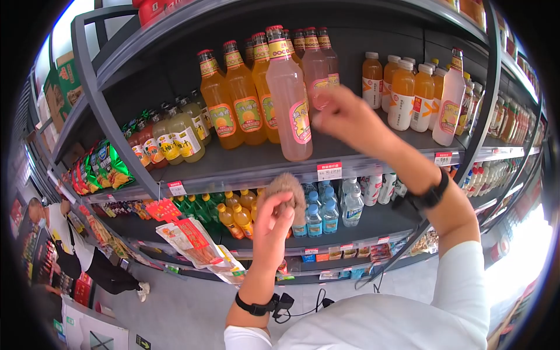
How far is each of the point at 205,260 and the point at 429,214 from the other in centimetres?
66.4

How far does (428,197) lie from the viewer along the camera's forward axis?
214 mm

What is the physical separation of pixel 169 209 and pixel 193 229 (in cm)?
10.6

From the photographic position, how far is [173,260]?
3.551ft

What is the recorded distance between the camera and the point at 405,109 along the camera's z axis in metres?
0.330

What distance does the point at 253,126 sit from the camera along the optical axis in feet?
1.317

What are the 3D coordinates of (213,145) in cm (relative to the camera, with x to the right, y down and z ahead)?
(-20.5, -11.0, 49.5)

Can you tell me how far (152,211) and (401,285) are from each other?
1654mm

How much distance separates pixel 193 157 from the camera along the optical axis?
17.63 inches

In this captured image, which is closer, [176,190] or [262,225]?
[262,225]

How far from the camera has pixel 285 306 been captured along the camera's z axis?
0.304 meters

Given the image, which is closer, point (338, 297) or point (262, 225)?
point (262, 225)

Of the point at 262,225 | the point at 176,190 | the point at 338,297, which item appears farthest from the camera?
the point at 338,297

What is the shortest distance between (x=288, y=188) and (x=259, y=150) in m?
0.183

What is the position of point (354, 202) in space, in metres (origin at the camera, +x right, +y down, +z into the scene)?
(0.251, 0.071, 0.589)

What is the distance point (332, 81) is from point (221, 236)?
0.738 m

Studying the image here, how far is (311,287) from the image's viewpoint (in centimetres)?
118.8

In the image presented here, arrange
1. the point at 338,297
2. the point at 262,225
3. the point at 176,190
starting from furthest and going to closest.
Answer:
the point at 338,297
the point at 176,190
the point at 262,225

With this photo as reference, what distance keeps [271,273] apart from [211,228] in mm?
657

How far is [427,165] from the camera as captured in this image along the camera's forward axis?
199 millimetres

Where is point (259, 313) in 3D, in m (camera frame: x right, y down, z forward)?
(-0.047, 0.264, 0.287)

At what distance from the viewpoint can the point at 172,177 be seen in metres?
0.424
